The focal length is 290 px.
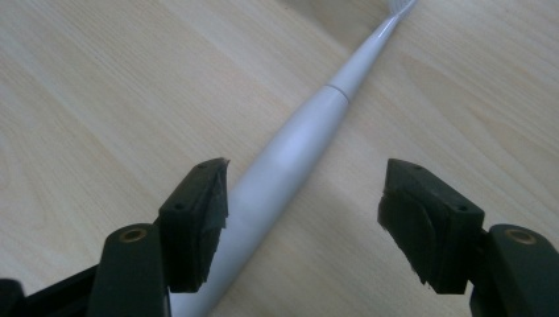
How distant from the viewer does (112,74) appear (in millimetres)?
163

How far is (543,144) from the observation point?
0.148m

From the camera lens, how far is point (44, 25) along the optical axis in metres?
0.171

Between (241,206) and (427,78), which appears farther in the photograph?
(427,78)

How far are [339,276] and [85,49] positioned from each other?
189 mm

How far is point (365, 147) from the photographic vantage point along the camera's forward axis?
0.150m

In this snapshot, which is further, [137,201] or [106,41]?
[106,41]

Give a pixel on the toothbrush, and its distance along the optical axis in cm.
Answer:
(297, 147), 13.7 cm

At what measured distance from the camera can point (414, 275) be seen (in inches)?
5.36

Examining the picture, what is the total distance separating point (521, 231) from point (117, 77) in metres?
0.187

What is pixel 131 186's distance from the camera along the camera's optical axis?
0.149 m

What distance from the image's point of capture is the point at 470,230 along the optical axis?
0.065m

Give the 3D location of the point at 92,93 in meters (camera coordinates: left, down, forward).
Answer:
(0.105, -0.037, 0.161)

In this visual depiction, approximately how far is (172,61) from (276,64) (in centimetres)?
6.0

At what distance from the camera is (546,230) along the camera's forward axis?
0.139m

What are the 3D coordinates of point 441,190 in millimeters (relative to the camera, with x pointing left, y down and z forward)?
(-42, 8, 74)

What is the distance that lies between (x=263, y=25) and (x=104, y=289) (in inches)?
6.14
